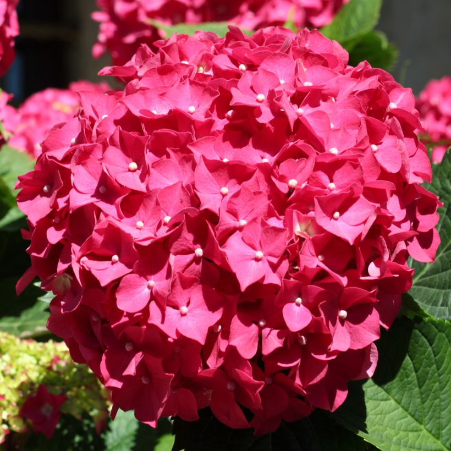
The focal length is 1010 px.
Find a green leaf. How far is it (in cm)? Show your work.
Pixel: (196, 27)
Edge pixels: (149, 22), (253, 32)
Size in pixels = sqrt((253 - 149)^2 + (32 - 22)^2) = 104 px
Actual size: about 5.5 cm
Depth = focal length * actual size / size in pixels = 1010 * 5.5 / 104 = 53.4 cm
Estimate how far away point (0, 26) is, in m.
0.487
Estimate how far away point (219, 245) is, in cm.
33.9
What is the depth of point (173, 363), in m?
0.347
